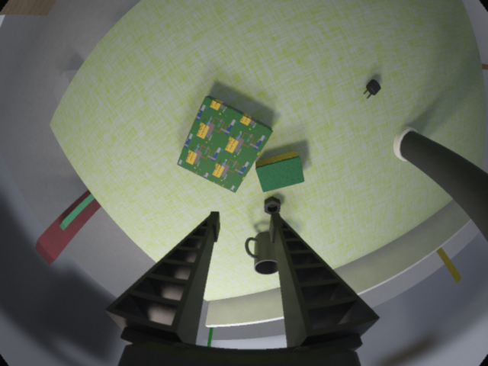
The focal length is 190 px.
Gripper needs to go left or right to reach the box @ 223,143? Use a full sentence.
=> To grasp the box @ 223,143, the jaws have to slide left.
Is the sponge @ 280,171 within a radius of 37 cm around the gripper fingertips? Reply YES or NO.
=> YES
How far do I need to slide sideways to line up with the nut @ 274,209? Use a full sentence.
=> The off-center distance of the nut @ 274,209 from the gripper centerline is 2.7 in right.
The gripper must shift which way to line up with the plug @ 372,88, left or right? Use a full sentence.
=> The plug @ 372,88 is positioned to the gripper's right.
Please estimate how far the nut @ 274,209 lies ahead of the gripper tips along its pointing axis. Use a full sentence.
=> Only counting the approach direction, the nut @ 274,209 is forward of the fingertip plane by 11.2 in.
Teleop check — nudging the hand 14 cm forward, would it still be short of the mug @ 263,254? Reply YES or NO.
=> YES
